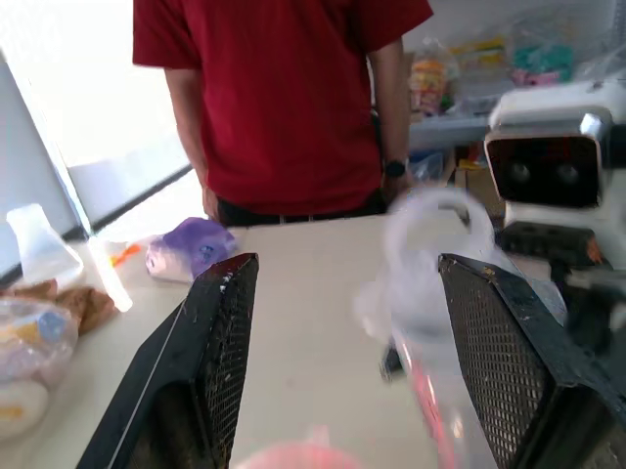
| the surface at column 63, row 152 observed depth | 100.3 centimeters. |
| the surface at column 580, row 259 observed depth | 15.3 centimeters. |
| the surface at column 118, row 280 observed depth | 62.4 centimeters. |
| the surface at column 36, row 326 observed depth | 40.9 centimeters. |
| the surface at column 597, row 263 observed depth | 15.6 centimeters. |
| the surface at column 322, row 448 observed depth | 21.9 centimeters. |
